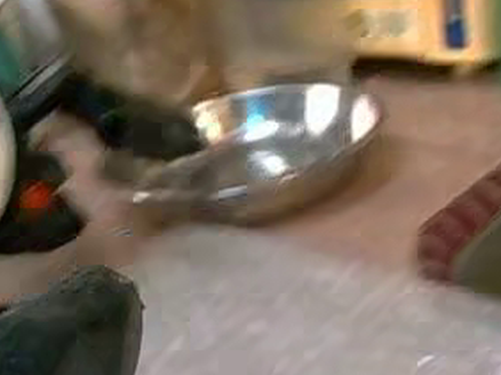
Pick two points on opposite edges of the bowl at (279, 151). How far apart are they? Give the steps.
True span ≈ 12.4 cm
Opposite edges: (140, 179), (377, 132)
Apparent span = √((377 - 140)² + (179 - 132)²) = 242 px
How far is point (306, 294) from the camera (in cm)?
26.5
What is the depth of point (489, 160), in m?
0.383
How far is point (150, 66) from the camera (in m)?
0.492
